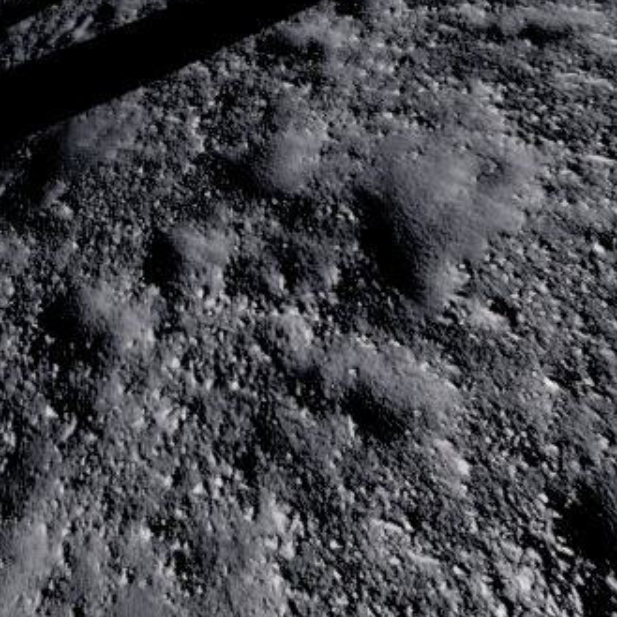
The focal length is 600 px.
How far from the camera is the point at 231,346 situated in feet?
14.7

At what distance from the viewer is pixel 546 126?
5.11 meters

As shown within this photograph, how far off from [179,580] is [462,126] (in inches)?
164

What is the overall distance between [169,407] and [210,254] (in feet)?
4.73

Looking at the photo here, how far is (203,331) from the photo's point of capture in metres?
4.63

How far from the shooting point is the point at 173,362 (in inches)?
178

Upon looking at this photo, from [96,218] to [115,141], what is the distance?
4.14 feet

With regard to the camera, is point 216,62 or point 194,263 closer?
point 194,263

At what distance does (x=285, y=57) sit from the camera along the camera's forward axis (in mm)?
6686

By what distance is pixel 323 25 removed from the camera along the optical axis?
22.6ft

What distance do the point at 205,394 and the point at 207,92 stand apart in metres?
3.91

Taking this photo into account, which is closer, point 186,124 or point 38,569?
point 38,569

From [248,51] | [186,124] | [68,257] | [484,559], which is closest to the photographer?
[484,559]

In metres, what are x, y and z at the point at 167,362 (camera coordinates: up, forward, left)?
(-0.41, 4.52, 1.09)

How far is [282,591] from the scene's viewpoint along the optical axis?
3472 mm

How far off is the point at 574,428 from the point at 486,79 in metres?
3.37

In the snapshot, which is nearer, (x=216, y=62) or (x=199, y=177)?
(x=199, y=177)

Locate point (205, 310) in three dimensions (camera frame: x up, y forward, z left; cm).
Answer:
(-1, 474, 84)

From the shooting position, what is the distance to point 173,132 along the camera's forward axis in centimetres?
632

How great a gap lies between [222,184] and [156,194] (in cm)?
69

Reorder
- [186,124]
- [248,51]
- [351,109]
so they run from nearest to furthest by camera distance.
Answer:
[351,109], [186,124], [248,51]

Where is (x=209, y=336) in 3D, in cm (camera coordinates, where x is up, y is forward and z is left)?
(-21, 459, 79)

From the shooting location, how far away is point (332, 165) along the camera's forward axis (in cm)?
541
